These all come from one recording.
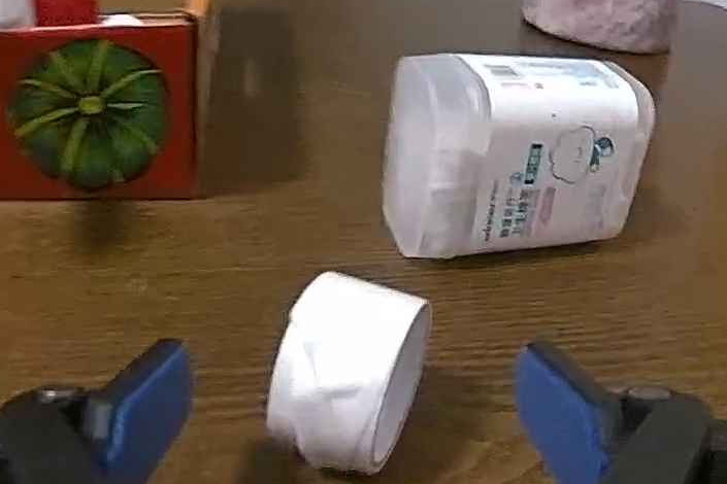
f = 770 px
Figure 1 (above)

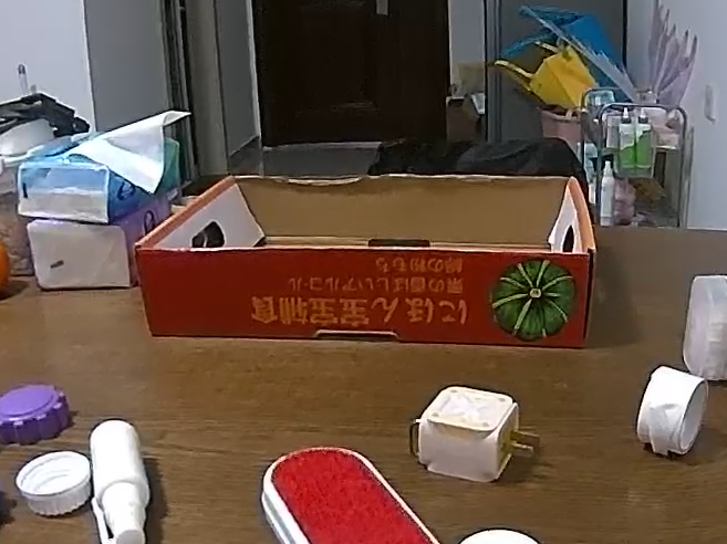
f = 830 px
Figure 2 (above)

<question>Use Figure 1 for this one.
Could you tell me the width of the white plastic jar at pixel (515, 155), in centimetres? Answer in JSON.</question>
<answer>{"result_cm": 9.3}</answer>
